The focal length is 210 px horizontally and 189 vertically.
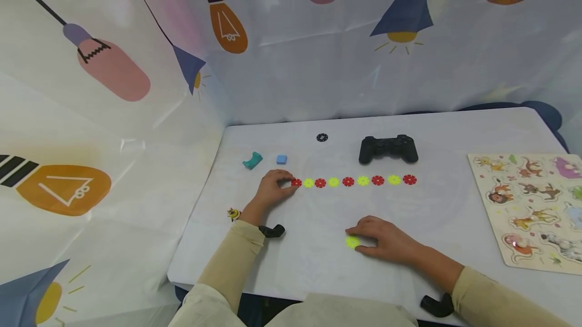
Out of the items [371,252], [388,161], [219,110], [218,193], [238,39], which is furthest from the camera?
[219,110]

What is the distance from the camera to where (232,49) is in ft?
1.865

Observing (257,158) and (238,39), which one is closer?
(238,39)

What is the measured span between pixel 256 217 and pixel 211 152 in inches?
13.25

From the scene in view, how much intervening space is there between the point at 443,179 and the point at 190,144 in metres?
0.705

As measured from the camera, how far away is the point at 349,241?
50.1 cm

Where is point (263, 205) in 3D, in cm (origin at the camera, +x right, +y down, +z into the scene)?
(-7.3, 12.3, 55.7)

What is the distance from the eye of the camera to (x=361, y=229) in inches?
18.48

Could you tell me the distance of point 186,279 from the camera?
1.757 feet

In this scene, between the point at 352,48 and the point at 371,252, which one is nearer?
the point at 371,252

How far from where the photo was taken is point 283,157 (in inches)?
26.93

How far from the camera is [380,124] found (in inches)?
27.78

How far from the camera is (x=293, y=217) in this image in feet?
1.866

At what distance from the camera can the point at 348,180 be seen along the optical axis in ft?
1.961

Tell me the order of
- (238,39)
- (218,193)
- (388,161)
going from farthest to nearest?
(218,193) → (388,161) → (238,39)

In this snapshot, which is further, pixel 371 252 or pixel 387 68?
pixel 387 68

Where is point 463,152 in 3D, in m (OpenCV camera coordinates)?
(0.472, -0.038, 0.569)

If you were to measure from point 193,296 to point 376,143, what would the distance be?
57.5 centimetres

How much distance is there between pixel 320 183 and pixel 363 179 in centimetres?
12.2

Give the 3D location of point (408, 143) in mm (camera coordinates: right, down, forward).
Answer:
(325, -66, 576)

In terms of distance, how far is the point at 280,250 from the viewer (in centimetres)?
52.8

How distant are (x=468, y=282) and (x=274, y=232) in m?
0.382

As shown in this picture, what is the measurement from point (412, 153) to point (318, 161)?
0.263m
